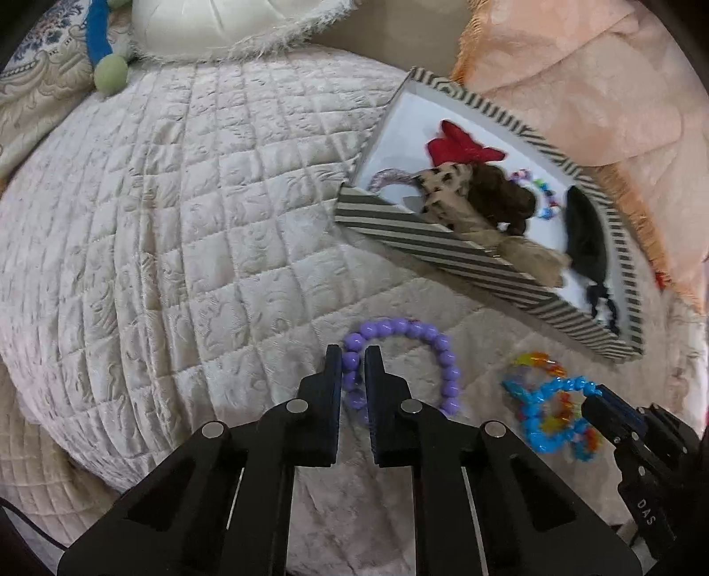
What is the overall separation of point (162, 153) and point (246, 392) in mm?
192

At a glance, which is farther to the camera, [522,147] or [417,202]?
[522,147]

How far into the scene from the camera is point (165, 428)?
0.337 feet

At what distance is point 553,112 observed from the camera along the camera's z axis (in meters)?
0.251

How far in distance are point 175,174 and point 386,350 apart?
18.7 centimetres

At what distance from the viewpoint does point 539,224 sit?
0.211 meters

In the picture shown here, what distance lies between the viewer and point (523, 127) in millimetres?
230

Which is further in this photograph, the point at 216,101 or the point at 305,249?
the point at 216,101

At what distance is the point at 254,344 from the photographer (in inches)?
5.05

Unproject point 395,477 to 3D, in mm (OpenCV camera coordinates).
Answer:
(23, 95, 114)

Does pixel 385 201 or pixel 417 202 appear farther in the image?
pixel 417 202

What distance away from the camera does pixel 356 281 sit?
0.153 metres

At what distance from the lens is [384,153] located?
0.643 ft

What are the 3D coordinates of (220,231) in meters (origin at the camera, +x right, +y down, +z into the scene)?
(-0.078, -0.036, 0.148)

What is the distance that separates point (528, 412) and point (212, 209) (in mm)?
238

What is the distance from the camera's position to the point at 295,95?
0.217 metres

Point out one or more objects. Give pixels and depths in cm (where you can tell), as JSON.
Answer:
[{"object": "purple bracelet", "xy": [443, 350]}, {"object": "quilt", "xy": [186, 248], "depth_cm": 13.9}]

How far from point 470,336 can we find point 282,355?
0.111m
